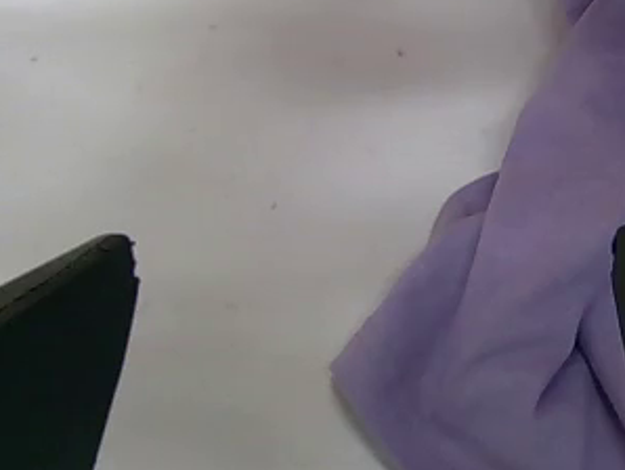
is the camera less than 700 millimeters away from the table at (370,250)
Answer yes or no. Yes
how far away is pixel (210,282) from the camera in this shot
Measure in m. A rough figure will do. 0.31 meters
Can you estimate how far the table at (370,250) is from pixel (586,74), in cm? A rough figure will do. 10 centimeters
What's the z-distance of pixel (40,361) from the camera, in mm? 117 millimeters
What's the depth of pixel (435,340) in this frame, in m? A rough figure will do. 0.27 meters
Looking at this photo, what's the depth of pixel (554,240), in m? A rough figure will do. 0.26 meters
